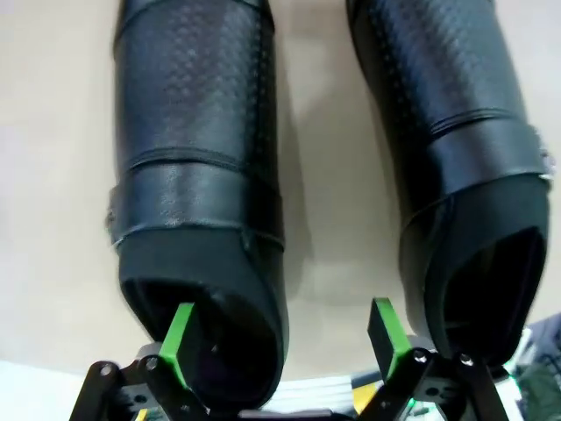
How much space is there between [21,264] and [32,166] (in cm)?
11.0

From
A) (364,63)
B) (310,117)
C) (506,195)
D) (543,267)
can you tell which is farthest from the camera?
(310,117)

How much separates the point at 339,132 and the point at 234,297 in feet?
0.364

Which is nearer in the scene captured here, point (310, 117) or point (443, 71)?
point (443, 71)

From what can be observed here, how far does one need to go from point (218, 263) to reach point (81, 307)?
22.5 cm

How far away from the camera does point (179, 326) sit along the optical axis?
11.1 cm

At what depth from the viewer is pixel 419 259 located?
0.118 meters

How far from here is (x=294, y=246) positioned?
0.205 metres

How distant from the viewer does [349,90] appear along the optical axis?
0.530 ft

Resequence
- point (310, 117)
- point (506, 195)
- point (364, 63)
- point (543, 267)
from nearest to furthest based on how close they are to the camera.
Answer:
point (506, 195)
point (543, 267)
point (364, 63)
point (310, 117)

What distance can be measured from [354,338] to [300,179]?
145 millimetres

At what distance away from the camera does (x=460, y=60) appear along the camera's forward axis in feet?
0.304

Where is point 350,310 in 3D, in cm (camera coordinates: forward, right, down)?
(23.0, 5.3, 7.2)

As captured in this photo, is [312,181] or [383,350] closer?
[383,350]

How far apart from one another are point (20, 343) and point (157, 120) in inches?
15.73

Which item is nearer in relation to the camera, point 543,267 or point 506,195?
point 506,195

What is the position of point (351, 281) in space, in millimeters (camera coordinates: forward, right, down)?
(217, 49, 46)

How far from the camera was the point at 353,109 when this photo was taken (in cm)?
16.6

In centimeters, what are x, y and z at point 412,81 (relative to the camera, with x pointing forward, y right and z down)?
(10.8, 5.1, -5.2)

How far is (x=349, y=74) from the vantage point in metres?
0.157

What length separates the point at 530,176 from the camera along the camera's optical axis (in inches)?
3.45

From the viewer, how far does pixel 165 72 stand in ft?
0.338

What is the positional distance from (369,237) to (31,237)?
270mm
